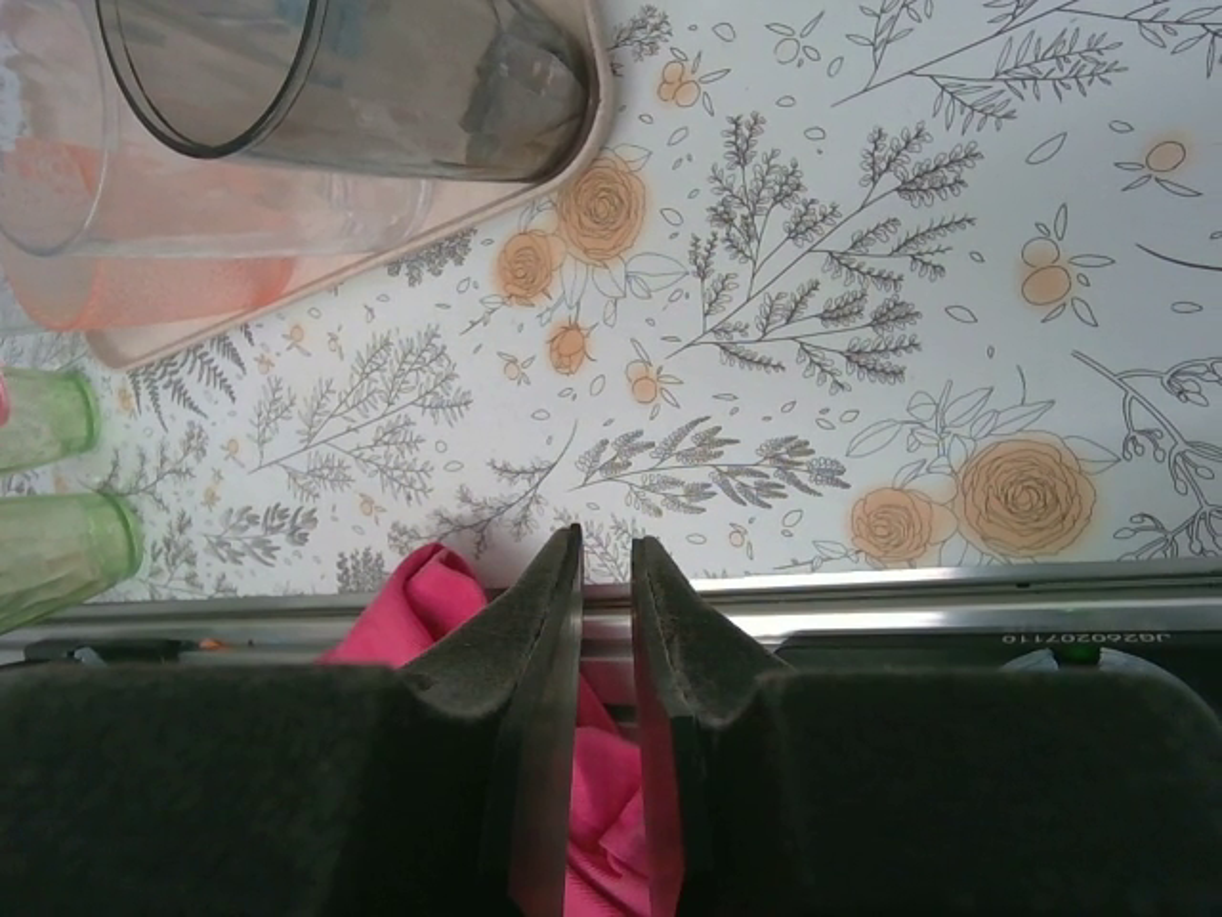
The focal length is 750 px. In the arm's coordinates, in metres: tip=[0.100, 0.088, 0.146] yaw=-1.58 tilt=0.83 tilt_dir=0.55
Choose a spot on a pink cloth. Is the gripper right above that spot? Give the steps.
Pink cloth: pixel (430, 593)
Spot straight below the gripper: (805, 445)
Offset right in the picture ≈ -0.141 m
Offset up in the picture ≈ -0.069 m
Picture right, in the arm's axes = (cos(yaw), sin(yaw)) = (cos(-1.58), sin(-1.58)) = (-0.009, -1.000)
Picture up, in the arm's axes = (-sin(yaw), cos(yaw)) = (1.000, -0.009)
Move = offset right × picture right + offset up × picture up = -0.141 × (-0.009, -1.000) + (-0.069) × (1.000, -0.009) = (-0.068, 0.142) m
New position = tip + move = (0.100, 0.088) + (-0.068, 0.142) = (0.032, 0.230) m
Length of the move = √((-0.068)² + 0.142²) = 0.157 m
Lined up (within 0.02 m)? 0.157 ≥ 0.02, so no
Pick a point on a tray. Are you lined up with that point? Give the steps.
Tray: pixel (464, 205)
Spot straight below the gripper: (805, 445)
Offset right in the picture ≈ -0.147 m
Offset up in the picture ≈ 0.090 m
Picture right, in the arm's axes = (cos(yaw), sin(yaw)) = (cos(-1.58), sin(-1.58)) = (-0.009, -1.000)
Picture up, in the arm's axes = (-sin(yaw), cos(yaw)) = (1.000, -0.009)
Move = offset right × picture right + offset up × picture up = -0.147 × (-0.009, -1.000) + 0.090 × (1.000, -0.009) = (0.091, 0.146) m
New position = tip + move = (0.100, 0.088) + (0.091, 0.146) = (0.191, 0.234) m
Length of the move = √(0.091² + 0.146²) = 0.172 m
Lined up (within 0.02 m)? 0.172 ≥ 0.02, so no
